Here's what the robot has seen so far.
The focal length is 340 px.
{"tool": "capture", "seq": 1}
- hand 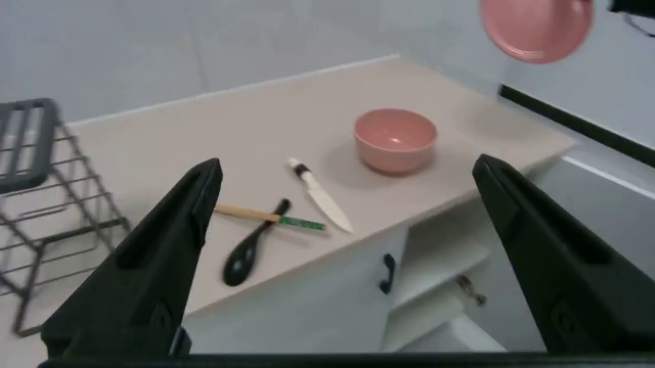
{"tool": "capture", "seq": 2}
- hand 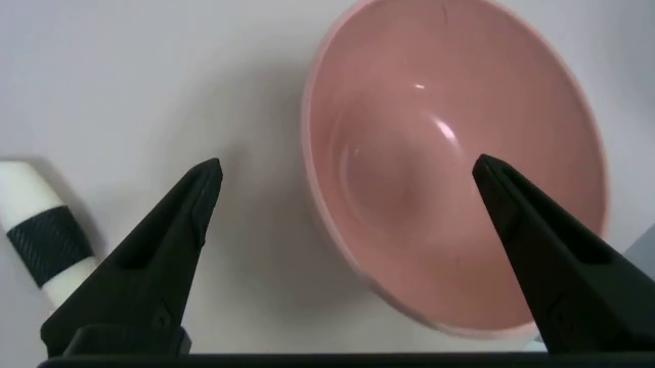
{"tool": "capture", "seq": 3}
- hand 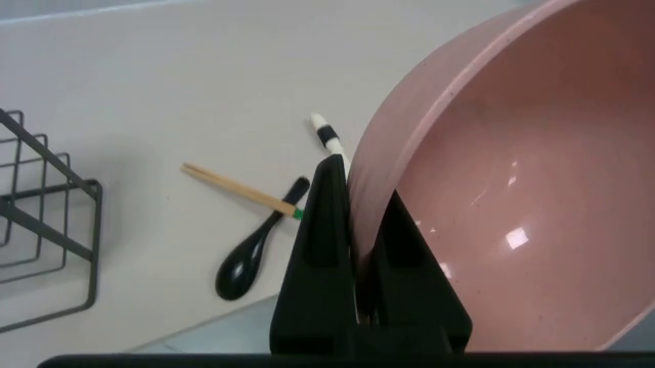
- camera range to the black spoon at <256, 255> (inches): 14
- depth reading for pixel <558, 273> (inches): 6
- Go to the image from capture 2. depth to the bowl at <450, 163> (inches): 8
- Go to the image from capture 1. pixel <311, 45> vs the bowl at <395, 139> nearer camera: bowl at <395, 139>
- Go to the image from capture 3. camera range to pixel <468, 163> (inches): 6
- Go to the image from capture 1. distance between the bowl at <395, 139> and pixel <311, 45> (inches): 17
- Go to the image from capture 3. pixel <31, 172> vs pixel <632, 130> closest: pixel <632, 130>
